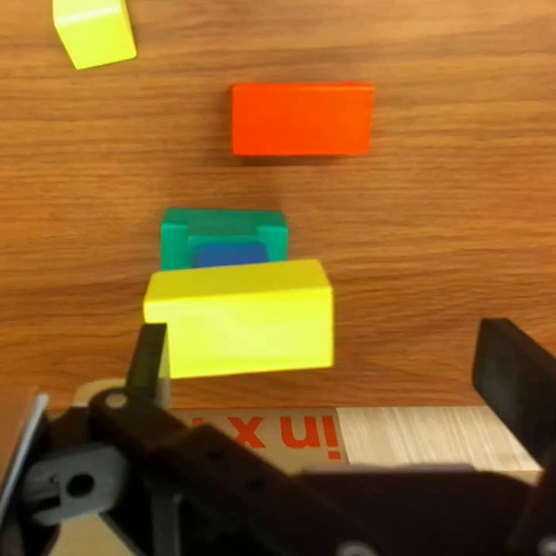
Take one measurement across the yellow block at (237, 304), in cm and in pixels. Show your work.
Actual size ≈ 3.7 cm
Edges: (234, 265), (243, 374)
Size in the image = sqrt((243 - 234)^2 + (374 - 265)^2) = 109 px
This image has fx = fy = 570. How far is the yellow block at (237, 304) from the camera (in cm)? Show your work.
Depth = focal length * actual size / size in the image = 570 * 3.7 / 109 = 19.3 cm
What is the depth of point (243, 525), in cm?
7.7
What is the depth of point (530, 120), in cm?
27.3
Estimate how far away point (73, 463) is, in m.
0.11
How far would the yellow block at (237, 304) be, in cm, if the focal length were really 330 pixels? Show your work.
Depth = focal length * actual size / size in the image = 330 * 3.7 / 109 = 11.2 cm
